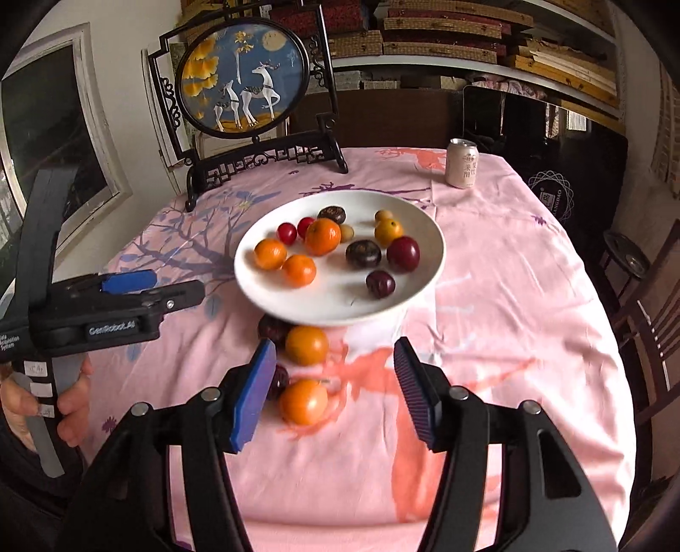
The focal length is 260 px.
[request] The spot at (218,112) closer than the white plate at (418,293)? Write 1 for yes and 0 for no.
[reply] 0
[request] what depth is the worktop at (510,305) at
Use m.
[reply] 0.242m
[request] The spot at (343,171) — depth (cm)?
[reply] 54.8cm
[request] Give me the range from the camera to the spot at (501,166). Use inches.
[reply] 20.4in
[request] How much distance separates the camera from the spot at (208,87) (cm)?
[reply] 41.1cm
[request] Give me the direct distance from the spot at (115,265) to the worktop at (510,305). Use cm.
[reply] 67.9cm
